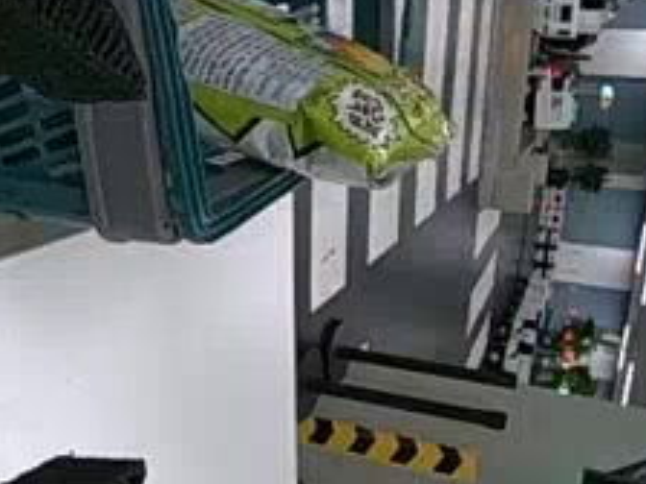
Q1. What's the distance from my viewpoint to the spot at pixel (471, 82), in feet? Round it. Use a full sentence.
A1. From where the picture was taken, the spot at pixel (471, 82) is about 17 feet away.

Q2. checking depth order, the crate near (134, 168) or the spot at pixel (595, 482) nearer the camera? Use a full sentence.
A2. When the crate near (134, 168) and the spot at pixel (595, 482) are compared by distance to the camera, the closer is the crate near (134, 168).

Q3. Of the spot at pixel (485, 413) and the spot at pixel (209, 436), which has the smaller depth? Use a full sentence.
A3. Of the spot at pixel (209, 436) and the spot at pixel (485, 413), the one nearer the lens is the spot at pixel (209, 436).

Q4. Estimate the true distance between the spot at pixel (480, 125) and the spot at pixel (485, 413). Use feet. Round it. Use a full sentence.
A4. The distance from the spot at pixel (480, 125) to the spot at pixel (485, 413) is 14 feet.

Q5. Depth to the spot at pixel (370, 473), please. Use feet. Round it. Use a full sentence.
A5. The spot at pixel (370, 473) appears at a camera distance of 9 feet.

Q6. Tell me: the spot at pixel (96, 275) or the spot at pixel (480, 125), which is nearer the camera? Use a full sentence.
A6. In this photo, of the spot at pixel (96, 275) and the spot at pixel (480, 125), the one closer to the camera is the spot at pixel (96, 275).

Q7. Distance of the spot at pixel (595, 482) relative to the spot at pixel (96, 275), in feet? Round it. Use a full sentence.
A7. The distance separating the spot at pixel (96, 275) and the spot at pixel (595, 482) is roughly 5 feet.

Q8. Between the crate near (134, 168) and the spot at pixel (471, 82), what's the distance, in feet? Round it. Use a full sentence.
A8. From the crate near (134, 168) to the spot at pixel (471, 82) it is 18 feet.

